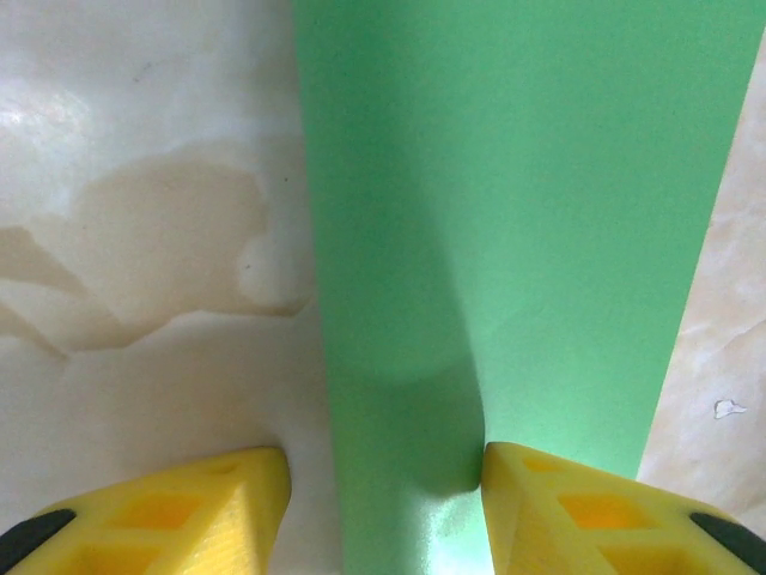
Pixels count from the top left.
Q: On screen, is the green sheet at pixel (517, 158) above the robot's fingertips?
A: yes
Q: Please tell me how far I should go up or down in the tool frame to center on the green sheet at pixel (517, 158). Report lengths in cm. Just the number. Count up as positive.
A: 5.7
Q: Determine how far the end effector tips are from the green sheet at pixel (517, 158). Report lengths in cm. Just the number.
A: 6.3
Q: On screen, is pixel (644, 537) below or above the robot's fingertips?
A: below
